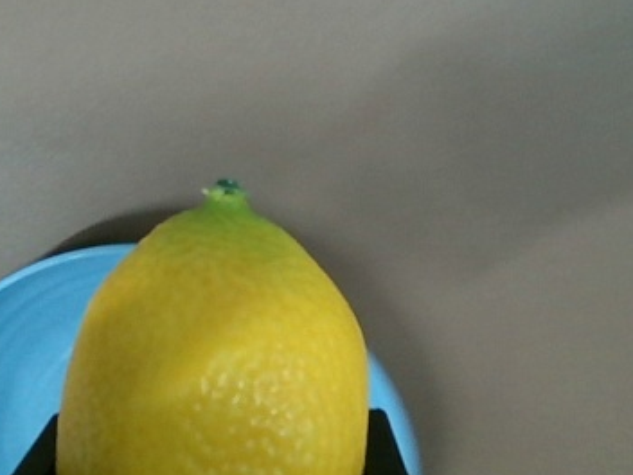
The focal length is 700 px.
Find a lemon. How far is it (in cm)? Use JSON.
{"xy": [211, 427], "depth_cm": 11.0}
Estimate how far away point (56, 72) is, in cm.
25.5
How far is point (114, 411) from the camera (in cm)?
11.5
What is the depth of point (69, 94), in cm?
25.6
